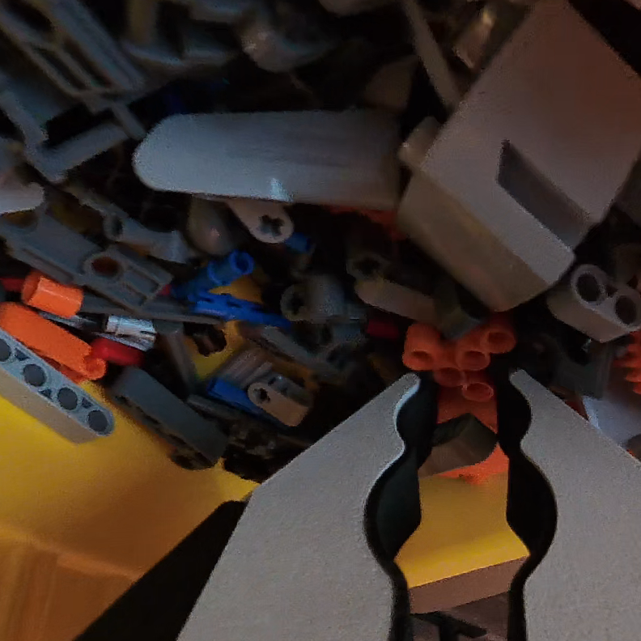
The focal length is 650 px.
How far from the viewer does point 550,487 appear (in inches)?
3.49

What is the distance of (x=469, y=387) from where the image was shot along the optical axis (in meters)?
0.137

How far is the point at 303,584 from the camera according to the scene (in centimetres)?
8.0

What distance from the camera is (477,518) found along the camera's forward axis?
16.0cm

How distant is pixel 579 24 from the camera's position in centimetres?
7.8

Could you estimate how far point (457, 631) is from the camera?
7.545 ft

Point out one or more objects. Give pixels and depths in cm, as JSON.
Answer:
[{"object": "grey block", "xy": [527, 161], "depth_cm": 8.4}]

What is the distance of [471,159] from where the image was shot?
86 mm
